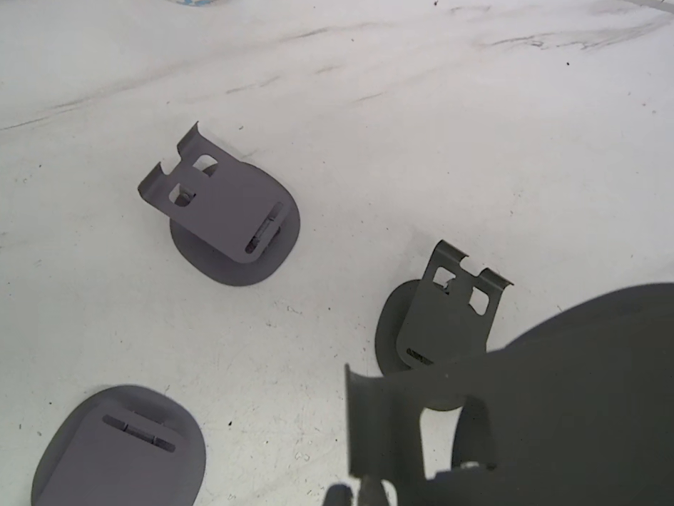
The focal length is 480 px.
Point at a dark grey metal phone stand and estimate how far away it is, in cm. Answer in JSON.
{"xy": [228, 208], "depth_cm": 30.9}
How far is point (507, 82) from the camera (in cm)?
44.5
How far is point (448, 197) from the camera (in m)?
0.383
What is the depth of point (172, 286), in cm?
30.1
